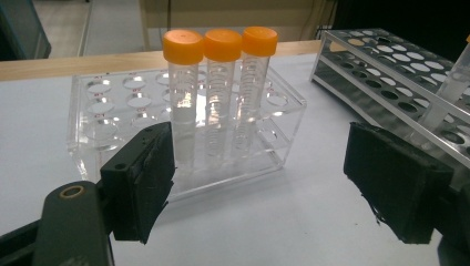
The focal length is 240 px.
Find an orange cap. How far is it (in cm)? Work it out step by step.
Position in the image: (183, 47)
Edge pixels: (163, 47), (202, 47)
Span in pixels = 202 - 163 = 39 px
Actual span ≈ 1.9 cm
Distance from the camera = focal length * actual span / span in pixels = 240 * 1.9 / 39 = 11.7 cm
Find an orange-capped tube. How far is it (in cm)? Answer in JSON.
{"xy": [222, 40], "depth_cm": 12.5}
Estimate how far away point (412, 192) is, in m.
0.067
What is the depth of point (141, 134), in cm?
8.4
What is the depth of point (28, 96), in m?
0.261
